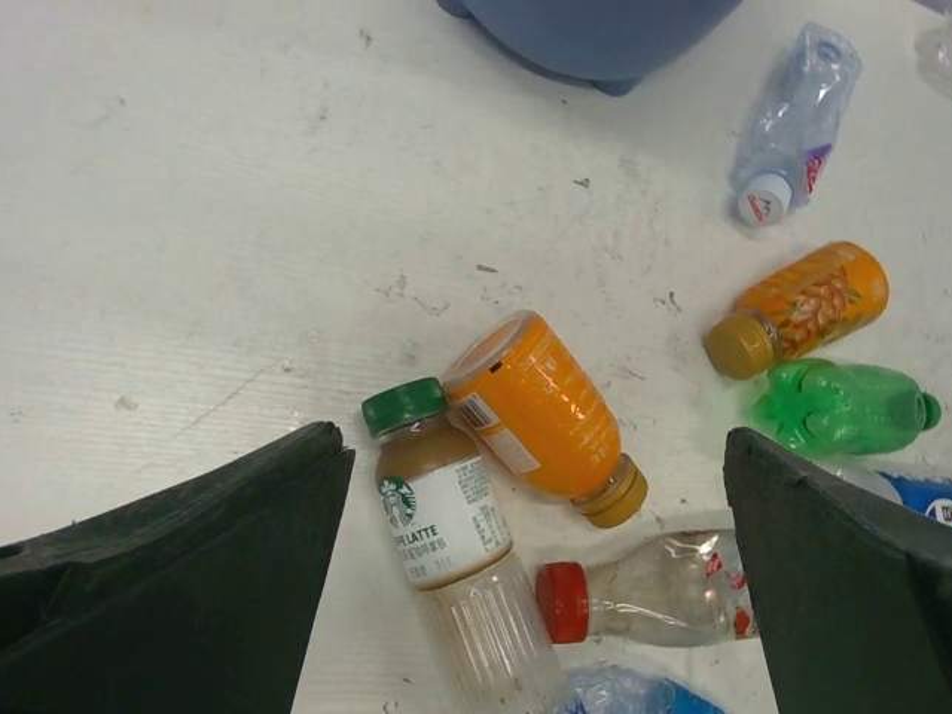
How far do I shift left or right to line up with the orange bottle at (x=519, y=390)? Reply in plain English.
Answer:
Maybe 1.2 centimeters to the left.
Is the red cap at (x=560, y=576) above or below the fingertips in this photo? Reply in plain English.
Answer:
In the photo, the red cap at (x=560, y=576) is below the fingertips.
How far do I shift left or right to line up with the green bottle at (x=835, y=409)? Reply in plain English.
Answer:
Maybe 16.4 centimeters to the right.
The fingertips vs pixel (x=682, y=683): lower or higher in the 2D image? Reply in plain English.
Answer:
In the 2D image, the fingertips appear higher than pixel (x=682, y=683).
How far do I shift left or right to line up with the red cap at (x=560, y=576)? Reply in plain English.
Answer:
Maybe 0.7 centimeters to the right.
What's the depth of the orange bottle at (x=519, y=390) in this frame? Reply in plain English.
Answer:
It's roughly 30.4 centimeters from the lens.
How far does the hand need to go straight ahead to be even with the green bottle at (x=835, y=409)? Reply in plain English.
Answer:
Around 13.3 centimeters to go.
